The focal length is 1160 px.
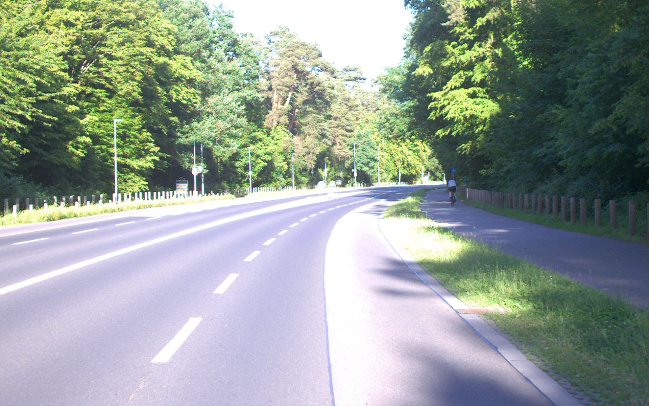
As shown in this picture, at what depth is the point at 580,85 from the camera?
1672 inches

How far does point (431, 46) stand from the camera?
74237 mm

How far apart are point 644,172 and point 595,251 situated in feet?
36.8

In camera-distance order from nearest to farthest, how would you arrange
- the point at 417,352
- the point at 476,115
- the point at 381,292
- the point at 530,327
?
the point at 417,352
the point at 530,327
the point at 381,292
the point at 476,115

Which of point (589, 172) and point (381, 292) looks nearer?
point (381, 292)

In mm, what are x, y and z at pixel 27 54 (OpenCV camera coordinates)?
(-11949, -5783, 46918)

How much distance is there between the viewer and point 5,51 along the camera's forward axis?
47.9 meters

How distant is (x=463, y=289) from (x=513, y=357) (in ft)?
20.8

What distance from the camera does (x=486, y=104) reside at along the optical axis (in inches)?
2722

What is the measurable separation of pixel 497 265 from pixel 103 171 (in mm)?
56185

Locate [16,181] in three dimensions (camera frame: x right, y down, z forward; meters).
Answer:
(-15.39, -0.89, 58.27)

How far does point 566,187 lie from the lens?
3935 cm

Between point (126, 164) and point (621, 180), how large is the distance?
41536 millimetres

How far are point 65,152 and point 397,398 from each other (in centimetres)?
5894

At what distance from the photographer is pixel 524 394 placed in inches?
338

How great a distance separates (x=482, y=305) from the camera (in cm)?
1454

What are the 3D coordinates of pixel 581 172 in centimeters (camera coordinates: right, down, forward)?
(903, -90, 4031)

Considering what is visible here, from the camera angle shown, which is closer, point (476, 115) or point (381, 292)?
point (381, 292)

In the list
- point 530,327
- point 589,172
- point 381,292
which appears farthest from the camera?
point 589,172

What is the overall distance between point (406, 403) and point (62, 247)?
19.3 m

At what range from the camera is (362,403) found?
808 centimetres

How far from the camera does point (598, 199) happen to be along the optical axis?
116ft

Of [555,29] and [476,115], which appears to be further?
[476,115]
